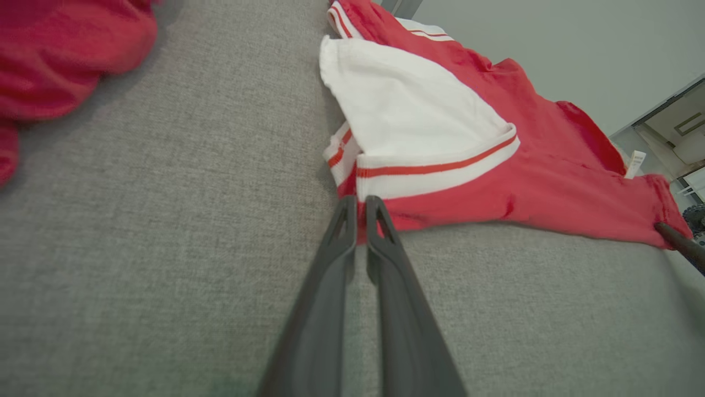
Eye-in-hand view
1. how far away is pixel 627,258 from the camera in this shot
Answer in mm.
The distance between the lens and pixel 627,258 is 232 mm.
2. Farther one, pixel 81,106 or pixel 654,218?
Of pixel 81,106 and pixel 654,218, the one sitting further away is pixel 654,218.
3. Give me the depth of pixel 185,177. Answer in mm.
The picture puts pixel 185,177 at a depth of 105 mm.
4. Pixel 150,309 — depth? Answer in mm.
Pixel 150,309 sits 81 mm from the camera.
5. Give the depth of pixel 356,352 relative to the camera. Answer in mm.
The picture puts pixel 356,352 at a depth of 101 mm.
